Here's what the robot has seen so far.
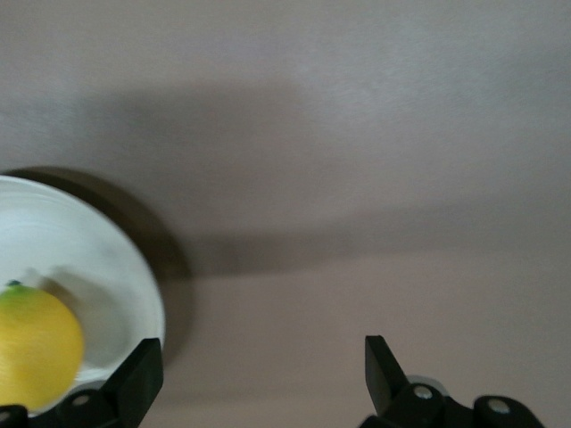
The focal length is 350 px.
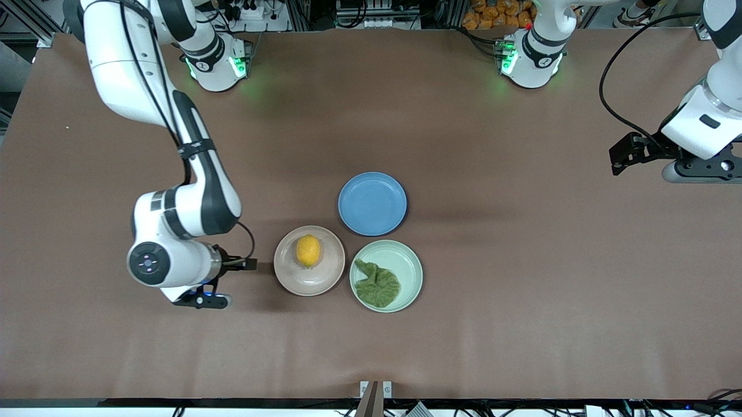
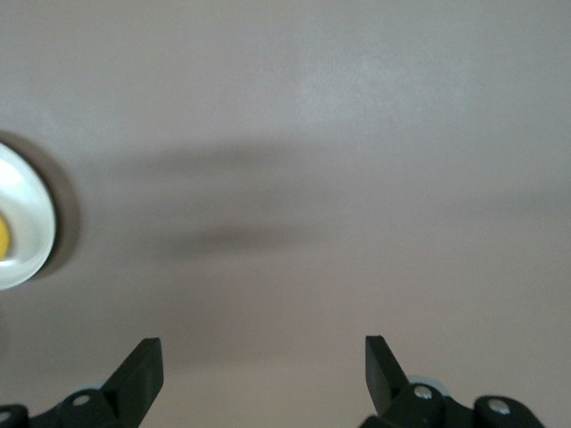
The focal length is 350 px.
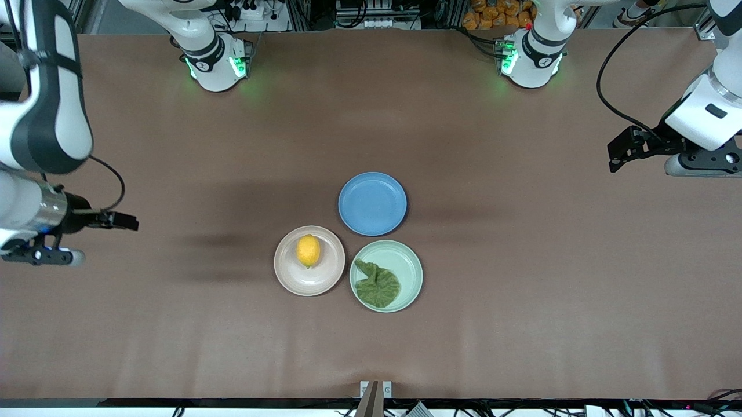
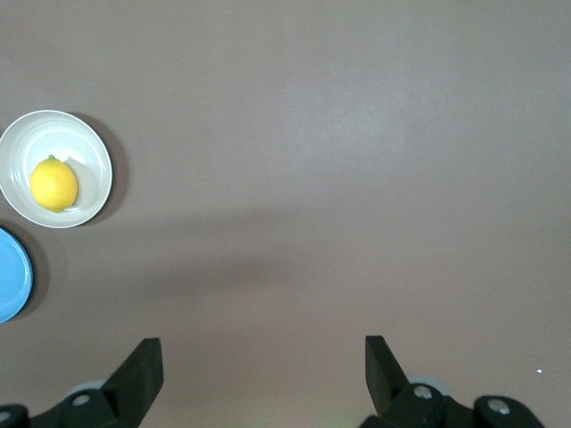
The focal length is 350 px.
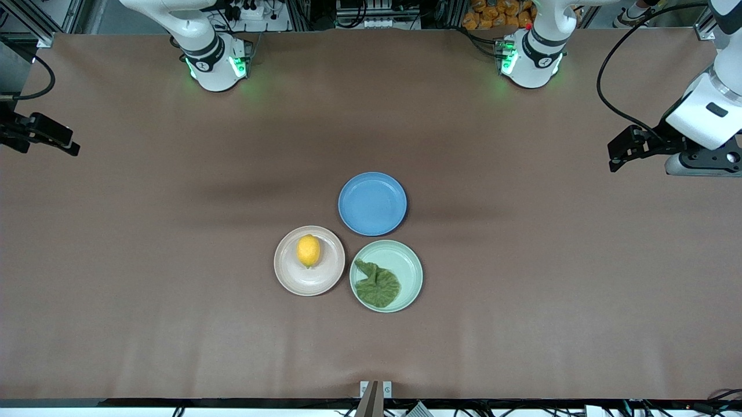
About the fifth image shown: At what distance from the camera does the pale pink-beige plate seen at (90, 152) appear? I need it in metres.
The depth is 0.599 metres.
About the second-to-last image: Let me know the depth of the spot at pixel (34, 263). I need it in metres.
Roughly 0.637 metres.
